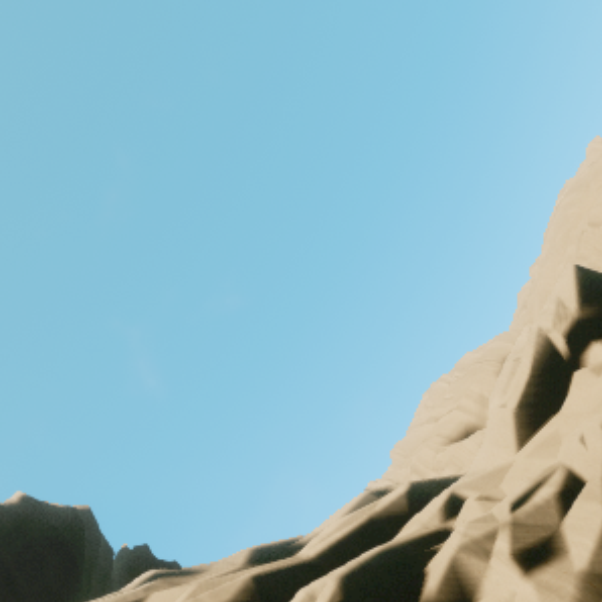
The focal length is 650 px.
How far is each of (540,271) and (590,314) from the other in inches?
500

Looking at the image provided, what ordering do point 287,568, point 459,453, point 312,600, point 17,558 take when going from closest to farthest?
point 312,600 < point 287,568 < point 459,453 < point 17,558

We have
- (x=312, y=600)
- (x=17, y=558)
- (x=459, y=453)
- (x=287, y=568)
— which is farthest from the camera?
(x=17, y=558)

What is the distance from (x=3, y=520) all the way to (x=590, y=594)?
42220mm

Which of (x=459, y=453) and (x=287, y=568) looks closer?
(x=287, y=568)

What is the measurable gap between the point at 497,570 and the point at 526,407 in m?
4.38

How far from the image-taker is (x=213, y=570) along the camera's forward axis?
14.3m

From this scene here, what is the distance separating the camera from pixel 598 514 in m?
9.42

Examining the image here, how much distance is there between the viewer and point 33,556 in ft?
134

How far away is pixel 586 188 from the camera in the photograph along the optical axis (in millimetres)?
23546

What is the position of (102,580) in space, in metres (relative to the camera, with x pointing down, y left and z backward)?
(21.04, 14.55, -50.23)

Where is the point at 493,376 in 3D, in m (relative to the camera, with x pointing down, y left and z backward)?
(3.26, -8.38, -26.90)

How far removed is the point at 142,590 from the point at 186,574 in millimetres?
957

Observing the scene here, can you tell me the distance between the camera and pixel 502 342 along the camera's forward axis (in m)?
28.8

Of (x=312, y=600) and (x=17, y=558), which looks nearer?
(x=312, y=600)

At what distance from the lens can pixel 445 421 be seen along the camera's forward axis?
27.3 meters

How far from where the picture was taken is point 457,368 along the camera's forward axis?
31.0 metres

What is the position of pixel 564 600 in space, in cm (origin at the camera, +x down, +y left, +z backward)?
(432, -382, -887)

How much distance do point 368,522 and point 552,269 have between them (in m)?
15.1

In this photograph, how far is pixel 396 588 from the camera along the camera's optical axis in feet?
35.0

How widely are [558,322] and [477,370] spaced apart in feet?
48.3

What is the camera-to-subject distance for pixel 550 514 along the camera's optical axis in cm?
1006
